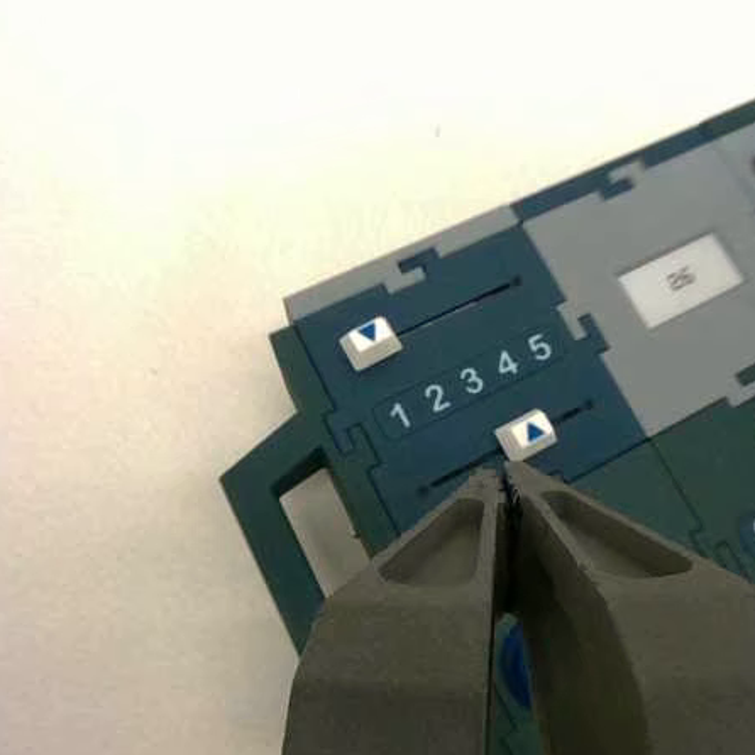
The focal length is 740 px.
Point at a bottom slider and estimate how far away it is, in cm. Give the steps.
Location: (529, 434)
Edges: (501, 449), (551, 424)
Span in pixels = √((551 − 501)² + (449 − 424)²) = 56 px
Actual span ≈ 2.0 cm
Distance from the camera = focal length × actual span ÷ span in pixels = 740 × 2.0 ÷ 56 = 26.4 cm
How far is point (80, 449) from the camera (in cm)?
33.9
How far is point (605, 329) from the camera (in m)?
0.29
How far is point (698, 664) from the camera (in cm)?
7.1
